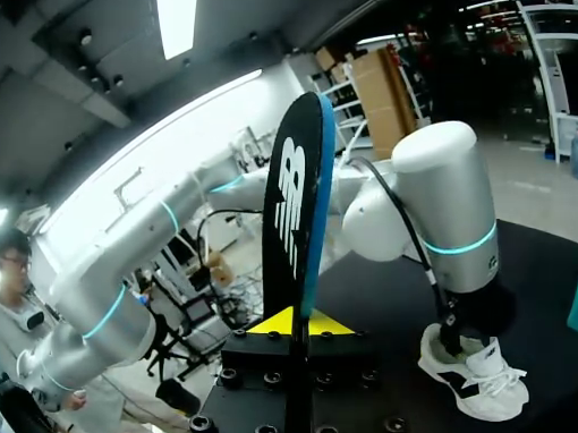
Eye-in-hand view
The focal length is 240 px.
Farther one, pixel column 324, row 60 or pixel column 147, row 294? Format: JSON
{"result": "pixel column 324, row 60"}
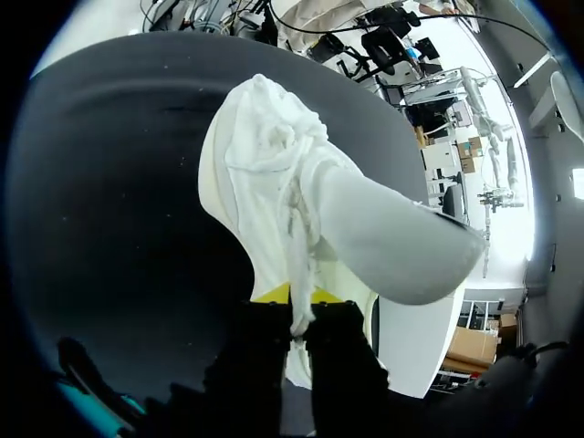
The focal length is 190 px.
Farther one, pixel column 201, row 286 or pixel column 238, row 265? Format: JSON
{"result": "pixel column 238, row 265"}
